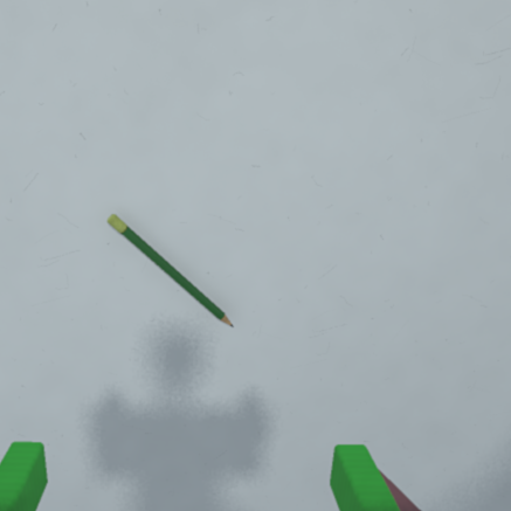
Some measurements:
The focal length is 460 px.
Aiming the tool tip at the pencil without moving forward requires 1.8 cm left and 0.2 cm up.
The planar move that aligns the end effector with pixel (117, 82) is 4.2 cm left and 12.0 cm up.
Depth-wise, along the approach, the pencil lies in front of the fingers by 19.5 cm.
